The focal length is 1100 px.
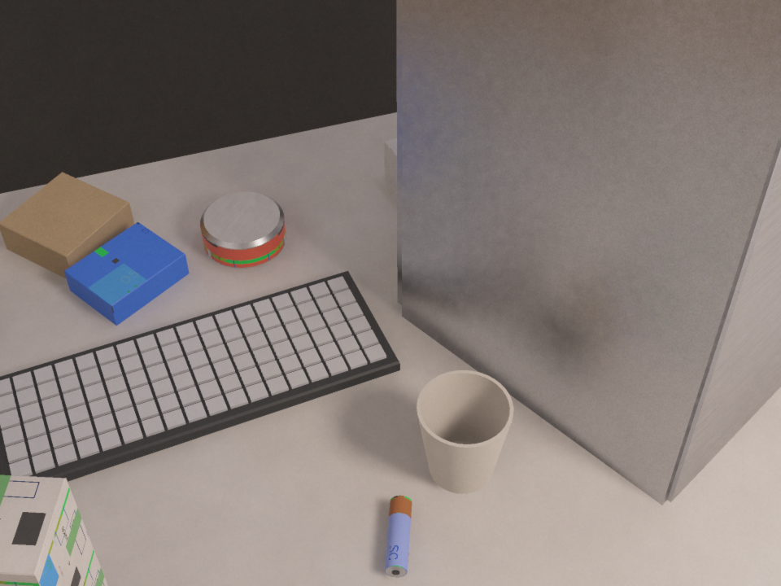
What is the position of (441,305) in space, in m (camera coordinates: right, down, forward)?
(0.046, 0.011, 0.999)

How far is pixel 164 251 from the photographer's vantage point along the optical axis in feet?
3.56

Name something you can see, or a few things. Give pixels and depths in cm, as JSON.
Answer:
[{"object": "cup", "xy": [464, 421], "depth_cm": 94.1}, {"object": "box", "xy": [64, 223], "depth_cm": 110.1}]

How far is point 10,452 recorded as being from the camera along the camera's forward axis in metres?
0.94

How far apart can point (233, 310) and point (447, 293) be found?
213 millimetres

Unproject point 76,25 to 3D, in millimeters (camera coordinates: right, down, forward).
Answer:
(-417, -356, 1461)

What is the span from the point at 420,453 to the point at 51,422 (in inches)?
12.67

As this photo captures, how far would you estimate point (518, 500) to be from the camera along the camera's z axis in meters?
0.92

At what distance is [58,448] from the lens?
36.90 inches

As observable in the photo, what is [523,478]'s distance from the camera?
3.063ft

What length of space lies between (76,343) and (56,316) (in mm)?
44

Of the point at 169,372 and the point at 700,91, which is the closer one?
the point at 700,91

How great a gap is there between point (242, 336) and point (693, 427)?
0.42 m

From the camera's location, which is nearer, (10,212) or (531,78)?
(531,78)

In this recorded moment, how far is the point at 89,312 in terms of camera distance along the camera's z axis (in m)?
1.07

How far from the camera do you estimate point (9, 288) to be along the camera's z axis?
109.1 centimetres

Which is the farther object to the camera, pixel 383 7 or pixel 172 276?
pixel 383 7

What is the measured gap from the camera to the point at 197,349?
1013 mm
